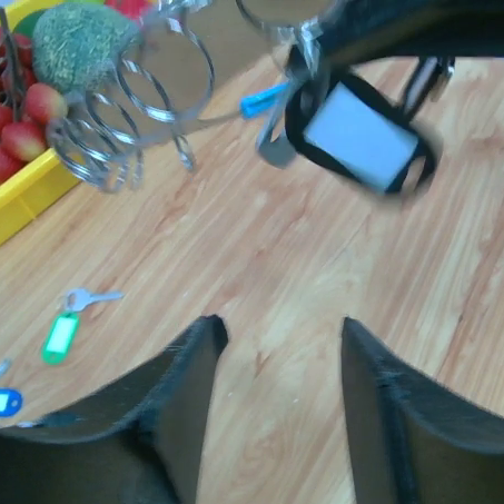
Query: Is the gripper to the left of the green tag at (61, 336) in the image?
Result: no
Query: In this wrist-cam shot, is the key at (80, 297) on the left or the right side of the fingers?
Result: left
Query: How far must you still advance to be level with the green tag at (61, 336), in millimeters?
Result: 137 millimeters
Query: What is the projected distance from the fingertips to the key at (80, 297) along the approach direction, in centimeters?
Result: 17.7 centimeters
